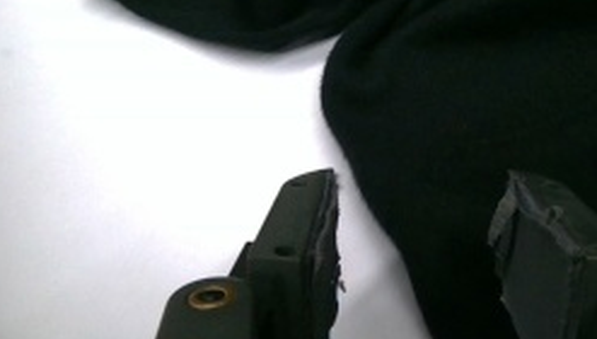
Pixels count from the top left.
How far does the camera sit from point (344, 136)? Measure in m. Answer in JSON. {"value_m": 0.128}
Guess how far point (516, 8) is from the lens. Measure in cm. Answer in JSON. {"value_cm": 13.1}
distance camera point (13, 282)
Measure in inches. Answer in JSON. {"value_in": 5.6}
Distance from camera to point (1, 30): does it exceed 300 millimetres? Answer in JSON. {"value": false}
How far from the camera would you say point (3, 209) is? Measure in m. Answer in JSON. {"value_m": 0.155}
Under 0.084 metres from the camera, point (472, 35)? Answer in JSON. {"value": false}
